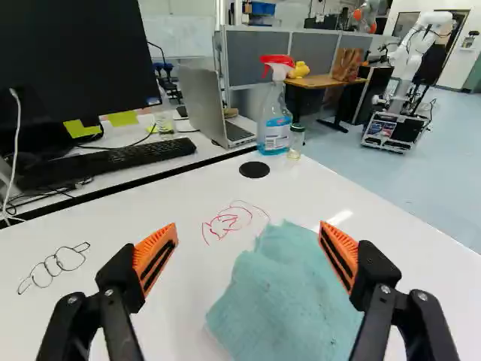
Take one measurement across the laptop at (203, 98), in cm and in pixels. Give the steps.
Real size ≈ 32.7 cm
Opposite edges: (184, 66), (233, 147)
Apparent size = √((233 − 184)² + (147 − 66)²) = 95 px
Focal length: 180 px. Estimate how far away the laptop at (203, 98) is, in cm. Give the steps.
Distance from the camera = focal length × real size ÷ apparent size = 180 × 32.7 ÷ 95 = 62.0 cm
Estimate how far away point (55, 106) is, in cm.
42.5
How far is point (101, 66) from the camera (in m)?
0.441
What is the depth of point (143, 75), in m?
0.507
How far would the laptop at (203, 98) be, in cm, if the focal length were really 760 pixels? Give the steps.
Distance from the camera = focal length × real size ÷ apparent size = 760 × 32.7 ÷ 95 = 261.6 cm
